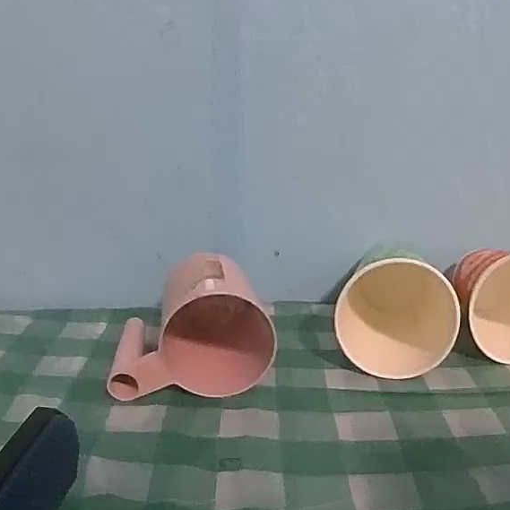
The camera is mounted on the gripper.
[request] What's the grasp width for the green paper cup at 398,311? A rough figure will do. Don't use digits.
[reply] Eighty-nine millimetres.
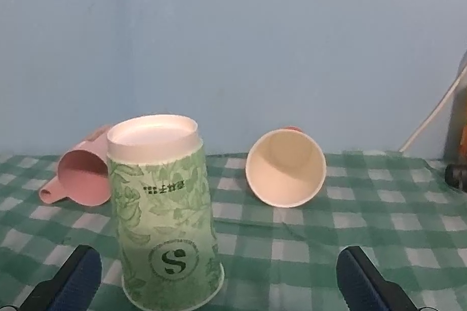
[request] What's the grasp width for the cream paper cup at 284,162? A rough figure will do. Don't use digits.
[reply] Ninety millimetres.
